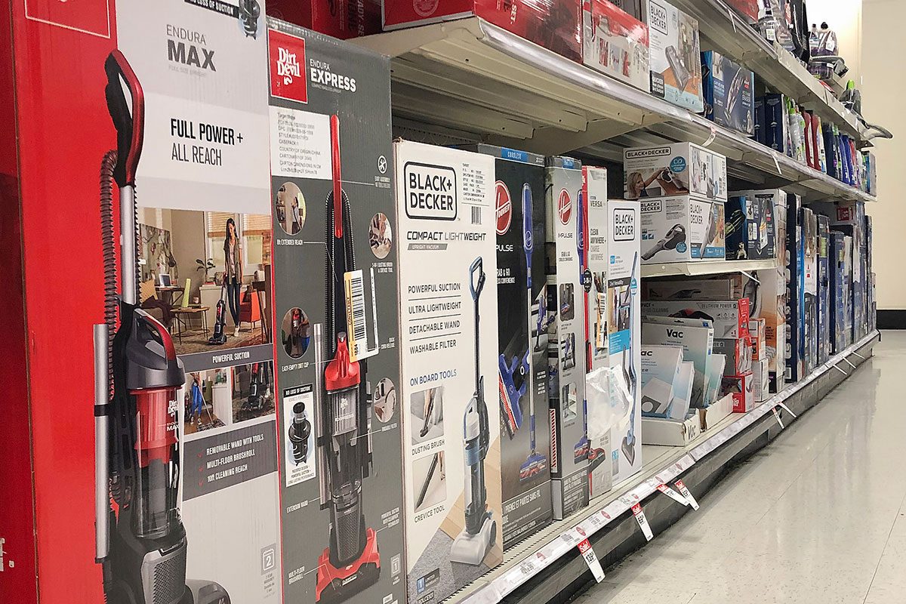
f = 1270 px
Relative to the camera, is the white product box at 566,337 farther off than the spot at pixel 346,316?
yes

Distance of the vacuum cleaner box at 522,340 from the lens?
approx. 240 cm

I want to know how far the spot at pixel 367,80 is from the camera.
approx. 195 cm

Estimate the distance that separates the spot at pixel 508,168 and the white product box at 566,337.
approx. 40 cm

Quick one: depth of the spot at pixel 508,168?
approx. 236 cm

